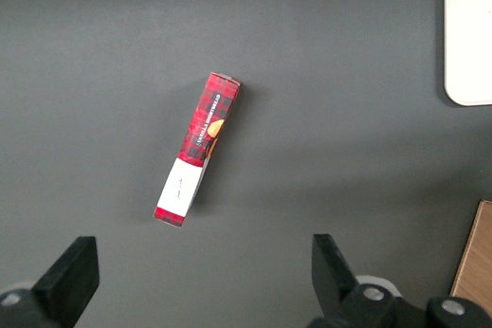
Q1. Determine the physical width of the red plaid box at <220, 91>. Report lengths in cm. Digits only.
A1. 4.0

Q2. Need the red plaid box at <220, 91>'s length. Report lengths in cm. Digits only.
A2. 21.2

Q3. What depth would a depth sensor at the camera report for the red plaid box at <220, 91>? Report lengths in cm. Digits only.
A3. 47.6

